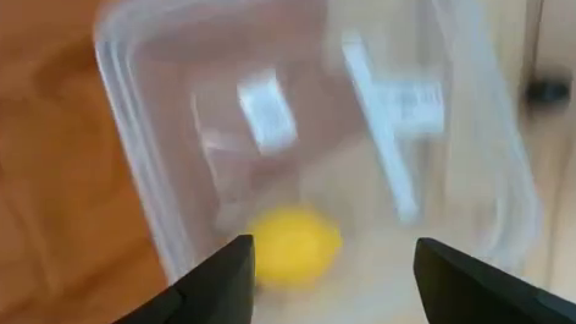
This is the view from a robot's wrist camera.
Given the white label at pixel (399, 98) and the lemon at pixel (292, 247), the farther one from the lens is the white label.
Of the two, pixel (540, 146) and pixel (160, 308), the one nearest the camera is pixel (160, 308).
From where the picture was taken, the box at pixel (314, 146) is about 247 millimetres away.
